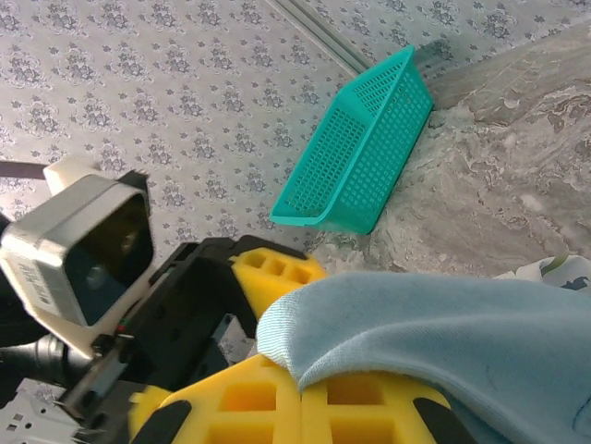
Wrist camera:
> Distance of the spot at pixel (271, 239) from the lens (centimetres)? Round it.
81 cm.
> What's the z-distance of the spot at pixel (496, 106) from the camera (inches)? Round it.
20 in.
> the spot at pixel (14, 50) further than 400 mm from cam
Yes.
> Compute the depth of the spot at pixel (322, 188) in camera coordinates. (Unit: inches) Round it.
31 in.
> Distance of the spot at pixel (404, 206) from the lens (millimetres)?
564 mm.
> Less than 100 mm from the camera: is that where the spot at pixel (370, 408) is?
Yes.
